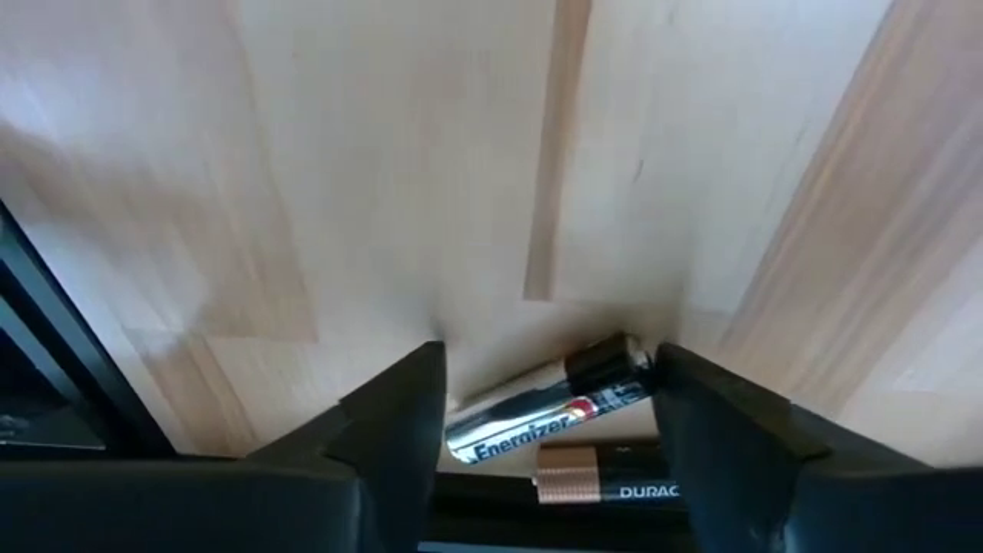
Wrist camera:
the silvery battery near 585,384 lateral position vs fingertips: Right by 0.8 centimeters.
the silvery battery near 585,384 distance from viewpoint: 10.3 centimeters.
